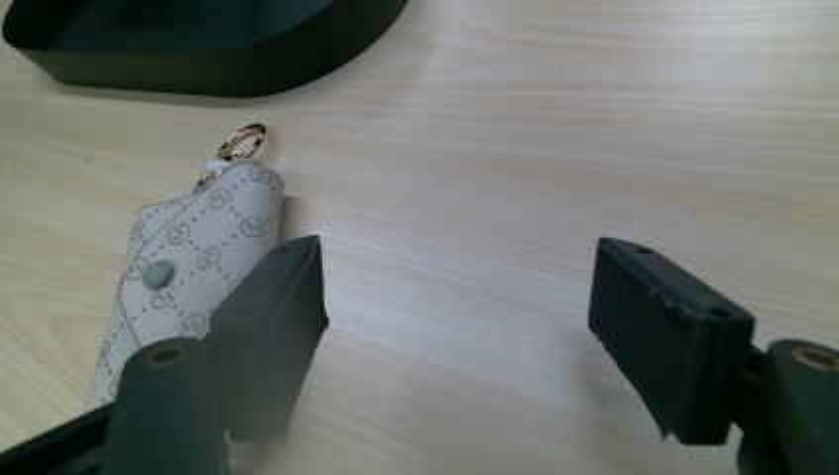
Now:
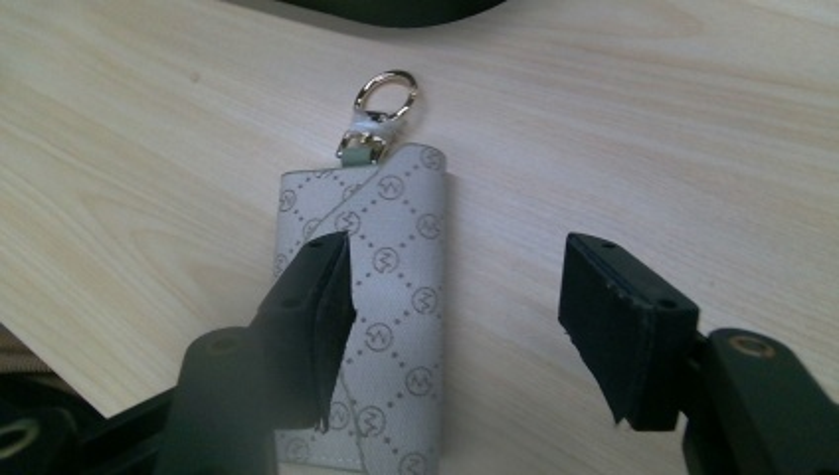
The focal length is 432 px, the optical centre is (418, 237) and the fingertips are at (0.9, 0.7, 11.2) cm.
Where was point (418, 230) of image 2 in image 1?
[240, 230]
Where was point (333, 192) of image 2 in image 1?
[173, 214]
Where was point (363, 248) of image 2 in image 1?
[190, 251]
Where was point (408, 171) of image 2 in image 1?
[236, 184]
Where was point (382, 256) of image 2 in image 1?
[206, 255]
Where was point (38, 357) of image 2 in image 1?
out of view
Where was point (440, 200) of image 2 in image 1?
[266, 207]
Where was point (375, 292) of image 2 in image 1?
[196, 287]
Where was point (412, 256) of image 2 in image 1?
[232, 252]
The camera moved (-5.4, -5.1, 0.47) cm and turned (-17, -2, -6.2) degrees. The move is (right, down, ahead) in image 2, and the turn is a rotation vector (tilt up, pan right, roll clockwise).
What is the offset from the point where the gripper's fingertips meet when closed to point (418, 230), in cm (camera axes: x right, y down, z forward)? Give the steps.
Match in image 1: (240, 230)
Lens distortion: small
Without the rotation = (240, 230) rotated by (17, 2, 6.2) degrees = (257, 79)
Shift in x = 257 - 418 = -161 px
Pixels from centre = 257 - 418 = -161 px
Depth = (focal length * move right - pixels from centre * move ahead) / shift = (432 * (-5.4) - (-161) * 0.47) / (-161) = (-2332.8 - (-75.67)) / (-161) = -2257.13 / (-161) = 14.0 cm
Right of the camera = (x - centre x) * depth / focal length = (418 - 418) * 14.0 / 432 = 0.0 cm
Down from the camera = (y - centre y) * depth / focal length = (230 - 237) * 14.0 / 432 = -0.2 cm
Offset = (right, down, depth) - fingertips = (0.0, -0.2, 14.0) - (0.9, 0.7, 11.2) = (-0.9, -0.9, 2.8) cm
Would the fingertips close on that exact spot? no
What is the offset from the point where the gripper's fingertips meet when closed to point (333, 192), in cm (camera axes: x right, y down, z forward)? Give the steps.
Match in image 1: (173, 214)
Lens distortion: small
Without the rotation = (173, 214) rotated by (17, 2, 6.2) degrees = (187, 54)
Shift in x = 187 - 333 = -146 px
Pixels from centre = 187 - 418 = -231 px
Depth = (focal length * move right - pixels from centre * move ahead) / shift = (432 * (-5.4) - (-231) * 0.47) / (-146) = (-2332.8 - (-108.57)) / (-146) = -2224.23 / (-146) = 15.2 cm
Right of the camera = (x - centre x) * depth / focal length = (333 - 418) * 15.2 / 432 = -3.0 cm
Down from the camera = (y - centre y) * depth / focal length = (192 - 237) * 15.2 / 432 = -1.6 cm
Offset = (right, down, depth) - fingertips = (-3.0, -1.6, 15.2) - (0.9, 0.7, 11.2) = (-3.9, -2.3, 4.0) cm
Would the fingertips close on that exact spot? no
